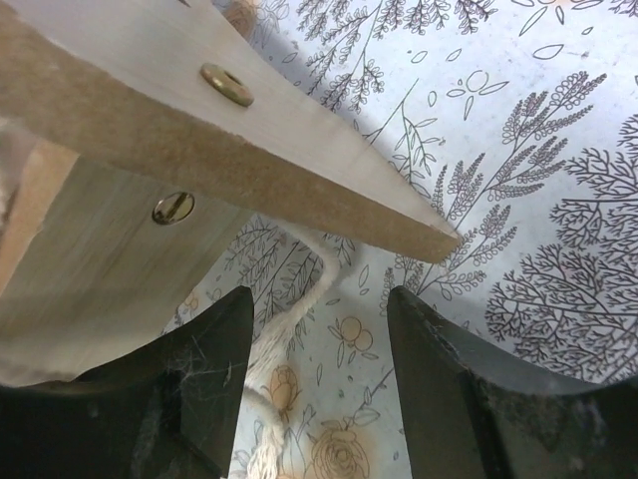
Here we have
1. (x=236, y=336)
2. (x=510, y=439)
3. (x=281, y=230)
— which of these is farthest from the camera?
(x=281, y=230)

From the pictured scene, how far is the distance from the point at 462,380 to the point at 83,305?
82 millimetres

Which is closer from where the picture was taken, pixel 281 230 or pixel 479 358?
pixel 479 358

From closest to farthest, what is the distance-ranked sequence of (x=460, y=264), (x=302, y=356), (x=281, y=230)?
(x=460, y=264) → (x=302, y=356) → (x=281, y=230)

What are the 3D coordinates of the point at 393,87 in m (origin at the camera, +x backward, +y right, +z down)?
(-0.182, 0.031, -0.064)

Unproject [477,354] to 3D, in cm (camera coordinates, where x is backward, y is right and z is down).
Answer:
(-8.6, 3.2, 2.3)

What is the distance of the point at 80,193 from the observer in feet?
0.26

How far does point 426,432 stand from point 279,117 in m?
0.08

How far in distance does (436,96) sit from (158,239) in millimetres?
122

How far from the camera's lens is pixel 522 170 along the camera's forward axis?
0.14 metres

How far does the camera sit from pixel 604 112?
13.2 cm

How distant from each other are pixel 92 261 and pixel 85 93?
46mm

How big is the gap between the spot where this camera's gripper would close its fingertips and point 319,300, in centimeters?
3.7

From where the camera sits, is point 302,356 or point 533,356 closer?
point 533,356

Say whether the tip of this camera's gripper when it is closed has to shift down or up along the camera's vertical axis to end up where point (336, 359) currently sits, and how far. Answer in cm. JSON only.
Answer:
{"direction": "down", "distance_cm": 2.9}

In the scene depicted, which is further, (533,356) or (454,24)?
(454,24)

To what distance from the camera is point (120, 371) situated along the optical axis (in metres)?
0.08

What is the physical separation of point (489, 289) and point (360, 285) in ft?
0.17

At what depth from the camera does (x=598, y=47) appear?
136mm

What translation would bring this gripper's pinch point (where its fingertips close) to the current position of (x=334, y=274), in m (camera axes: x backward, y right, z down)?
(-0.033, 0.006, -0.005)

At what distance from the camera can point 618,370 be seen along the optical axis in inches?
4.66

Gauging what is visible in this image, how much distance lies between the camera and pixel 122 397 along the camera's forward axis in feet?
0.19

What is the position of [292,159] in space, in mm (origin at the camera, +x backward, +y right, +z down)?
(-84, -5, -15)

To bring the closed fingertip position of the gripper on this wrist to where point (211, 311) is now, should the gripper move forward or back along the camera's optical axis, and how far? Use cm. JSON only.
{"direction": "back", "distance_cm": 3.2}

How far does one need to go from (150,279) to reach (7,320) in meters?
0.03

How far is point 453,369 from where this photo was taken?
78 millimetres

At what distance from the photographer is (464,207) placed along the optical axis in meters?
0.15
